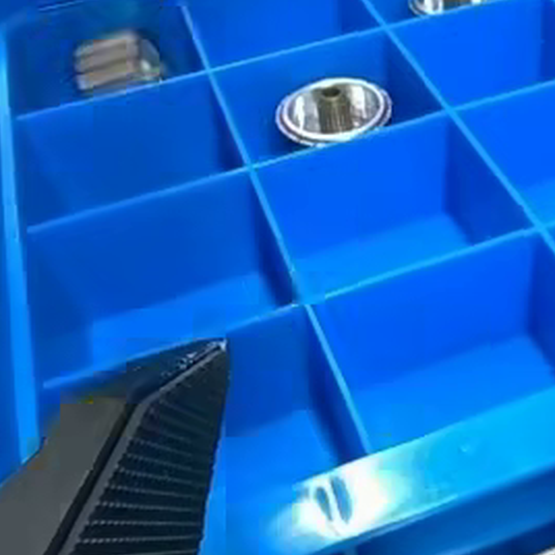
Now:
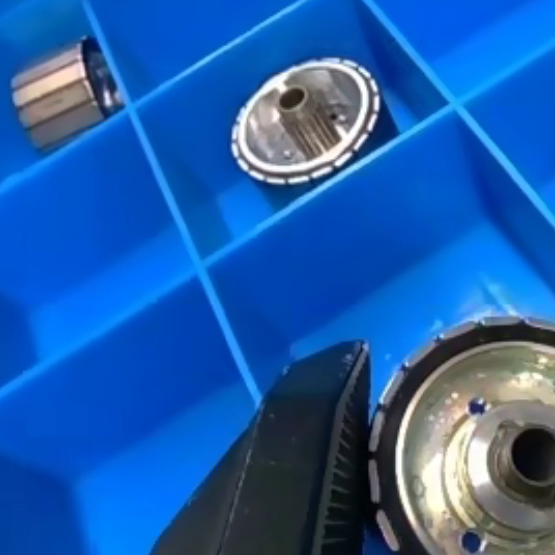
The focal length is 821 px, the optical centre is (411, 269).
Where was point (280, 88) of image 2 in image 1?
[324, 86]
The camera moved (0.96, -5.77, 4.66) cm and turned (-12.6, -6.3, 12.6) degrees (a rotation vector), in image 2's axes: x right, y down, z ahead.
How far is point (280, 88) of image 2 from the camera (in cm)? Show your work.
Match in image 1: (324, 86)
Lens distortion: small
With the camera's turn undone = (324, 86) rotated by (12.6, 6.3, -12.6) degrees = (350, -97)
Shift in y = -97 - 88 = -185 px
Pixels from centre = -97 - 269 = -366 px
Depth = (focal length · move down - pixels from centre · move ahead) / shift = (821 · (-5.77) - (-366) · 4.66) / (-185) = (-4737.17 - (-1705.56)) / (-185) = -3031.61 / (-185) = 16.4 cm
